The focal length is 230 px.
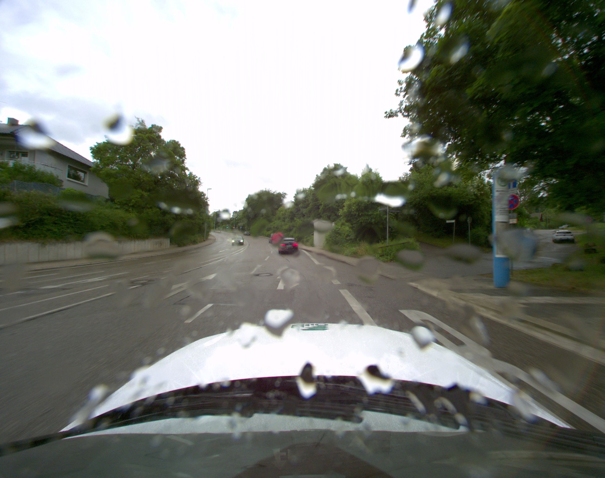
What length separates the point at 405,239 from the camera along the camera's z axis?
16.2m

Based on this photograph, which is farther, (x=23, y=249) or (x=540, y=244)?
(x=540, y=244)

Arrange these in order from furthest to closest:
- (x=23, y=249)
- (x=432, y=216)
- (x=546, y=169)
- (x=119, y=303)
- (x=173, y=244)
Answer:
(x=173, y=244), (x=432, y=216), (x=23, y=249), (x=546, y=169), (x=119, y=303)

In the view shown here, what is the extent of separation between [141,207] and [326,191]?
30.0 m

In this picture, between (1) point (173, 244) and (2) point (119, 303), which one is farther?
(1) point (173, 244)

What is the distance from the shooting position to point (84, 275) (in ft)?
32.6

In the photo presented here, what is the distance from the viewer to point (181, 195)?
2658cm

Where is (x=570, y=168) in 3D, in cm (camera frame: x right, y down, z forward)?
(803, -207, 689)

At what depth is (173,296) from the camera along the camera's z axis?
6216mm

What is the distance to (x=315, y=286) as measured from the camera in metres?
7.33

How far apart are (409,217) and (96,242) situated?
3111 cm

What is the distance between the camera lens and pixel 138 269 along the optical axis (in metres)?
11.5

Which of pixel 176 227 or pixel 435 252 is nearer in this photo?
pixel 435 252

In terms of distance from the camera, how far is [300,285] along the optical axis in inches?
299

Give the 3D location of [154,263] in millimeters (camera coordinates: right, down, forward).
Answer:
(-9955, 1644, 14804)

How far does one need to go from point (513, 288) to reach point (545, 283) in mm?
1817

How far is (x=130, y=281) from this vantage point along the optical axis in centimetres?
829

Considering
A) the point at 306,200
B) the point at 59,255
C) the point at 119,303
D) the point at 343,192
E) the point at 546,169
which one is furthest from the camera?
the point at 306,200

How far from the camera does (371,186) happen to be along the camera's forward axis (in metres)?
18.8

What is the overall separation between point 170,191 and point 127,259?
42.8ft

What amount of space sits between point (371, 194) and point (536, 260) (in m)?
10.8

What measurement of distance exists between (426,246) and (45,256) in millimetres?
27462

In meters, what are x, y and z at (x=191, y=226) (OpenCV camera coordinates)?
(-18.45, -1.69, 36.34)
